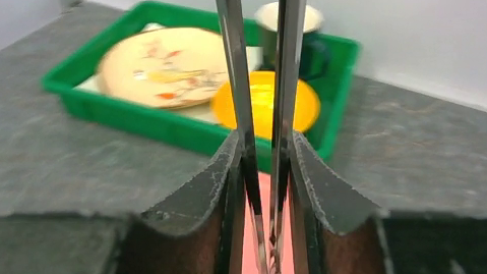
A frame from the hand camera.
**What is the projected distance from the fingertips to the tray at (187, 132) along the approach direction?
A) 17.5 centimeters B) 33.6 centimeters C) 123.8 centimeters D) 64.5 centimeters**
A)

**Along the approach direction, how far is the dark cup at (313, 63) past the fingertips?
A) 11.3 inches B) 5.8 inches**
A)

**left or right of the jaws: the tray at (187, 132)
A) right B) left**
B)

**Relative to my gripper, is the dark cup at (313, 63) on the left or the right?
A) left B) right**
B)

